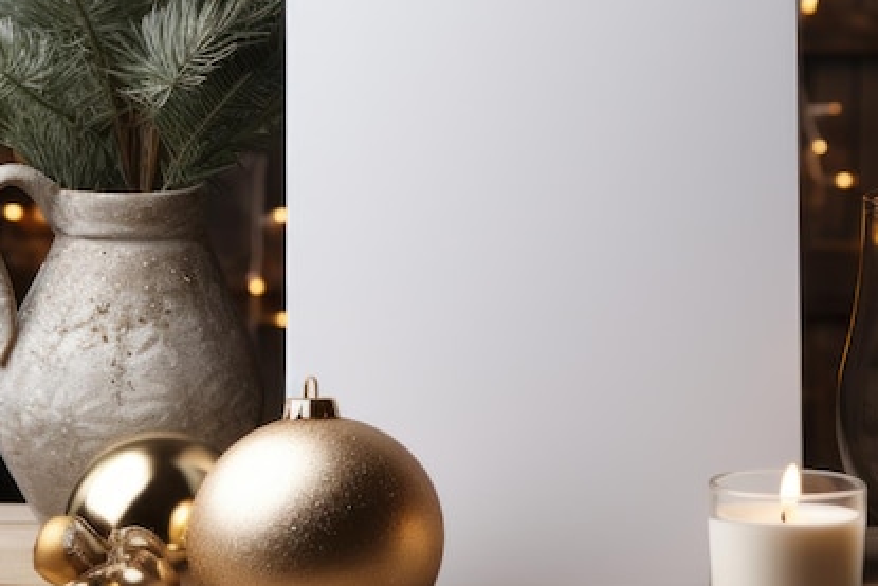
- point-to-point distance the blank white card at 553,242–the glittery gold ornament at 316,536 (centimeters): 17.6
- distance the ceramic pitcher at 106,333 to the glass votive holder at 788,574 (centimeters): 31.9
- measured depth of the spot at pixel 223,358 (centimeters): 108.2
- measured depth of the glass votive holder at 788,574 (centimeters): 91.3
